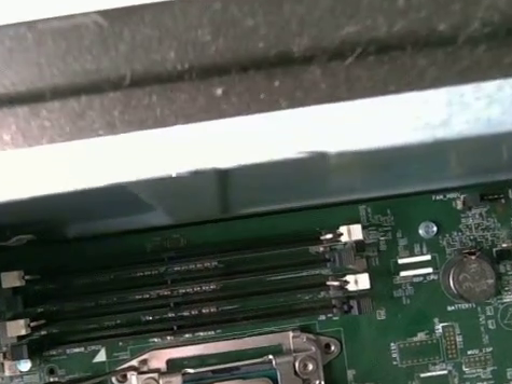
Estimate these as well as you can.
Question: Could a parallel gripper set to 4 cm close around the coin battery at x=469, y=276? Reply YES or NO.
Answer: YES

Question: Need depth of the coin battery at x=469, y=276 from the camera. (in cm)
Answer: ~18.7 cm

